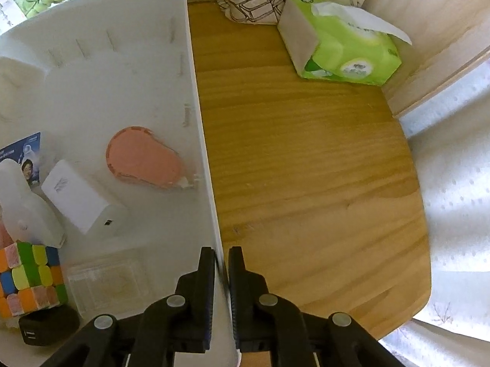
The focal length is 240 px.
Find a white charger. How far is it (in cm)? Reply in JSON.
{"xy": [83, 199], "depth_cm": 14.1}
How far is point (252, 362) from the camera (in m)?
0.181
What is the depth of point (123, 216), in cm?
18.3
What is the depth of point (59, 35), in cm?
16.8
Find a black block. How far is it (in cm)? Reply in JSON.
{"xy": [47, 324], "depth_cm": 12.4}
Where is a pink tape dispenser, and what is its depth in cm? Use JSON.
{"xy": [142, 161], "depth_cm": 18.7}
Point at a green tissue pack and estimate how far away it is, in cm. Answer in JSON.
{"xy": [343, 45], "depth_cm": 17.7}
